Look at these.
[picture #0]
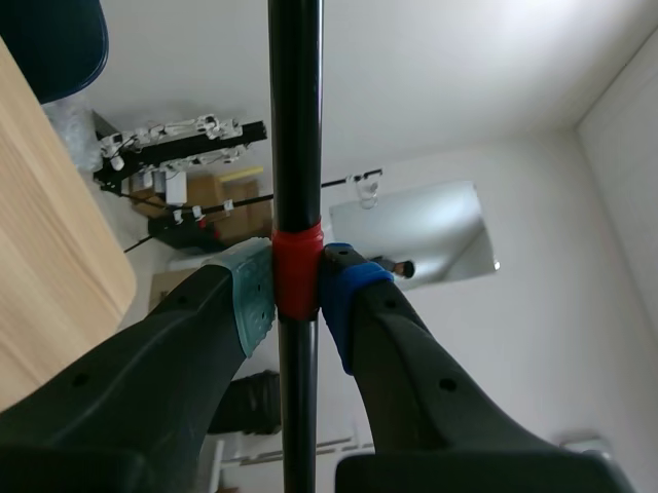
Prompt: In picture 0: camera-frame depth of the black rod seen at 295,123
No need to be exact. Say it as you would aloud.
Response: nine centimetres

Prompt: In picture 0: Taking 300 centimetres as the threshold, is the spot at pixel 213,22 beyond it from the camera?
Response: no

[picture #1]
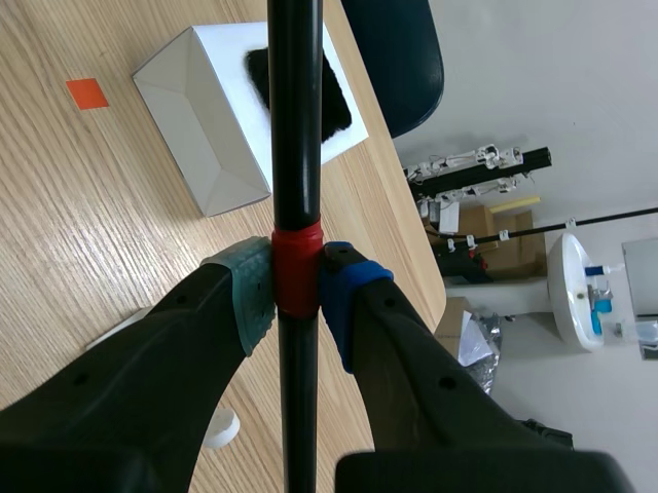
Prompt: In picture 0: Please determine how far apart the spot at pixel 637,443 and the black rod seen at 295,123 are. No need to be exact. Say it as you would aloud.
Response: two hundred seventy-one centimetres

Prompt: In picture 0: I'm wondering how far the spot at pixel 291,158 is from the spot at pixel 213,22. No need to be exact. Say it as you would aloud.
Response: one hundred fifty-two centimetres

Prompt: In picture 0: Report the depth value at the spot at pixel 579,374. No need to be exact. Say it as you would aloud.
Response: two hundred thirteen centimetres

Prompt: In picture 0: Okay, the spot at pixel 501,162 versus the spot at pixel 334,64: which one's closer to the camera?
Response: the spot at pixel 334,64

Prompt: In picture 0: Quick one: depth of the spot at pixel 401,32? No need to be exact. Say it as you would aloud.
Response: one hundred fifty-three centimetres

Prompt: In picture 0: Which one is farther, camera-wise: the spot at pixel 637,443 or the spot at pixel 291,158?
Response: the spot at pixel 637,443

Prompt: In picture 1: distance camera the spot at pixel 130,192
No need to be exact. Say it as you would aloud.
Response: twenty-seven centimetres

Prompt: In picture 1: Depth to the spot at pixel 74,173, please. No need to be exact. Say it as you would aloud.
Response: twenty-five centimetres

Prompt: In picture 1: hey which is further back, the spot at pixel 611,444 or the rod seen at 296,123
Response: the spot at pixel 611,444

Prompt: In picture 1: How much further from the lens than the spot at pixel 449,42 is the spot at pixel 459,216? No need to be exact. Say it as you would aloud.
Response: ninety centimetres

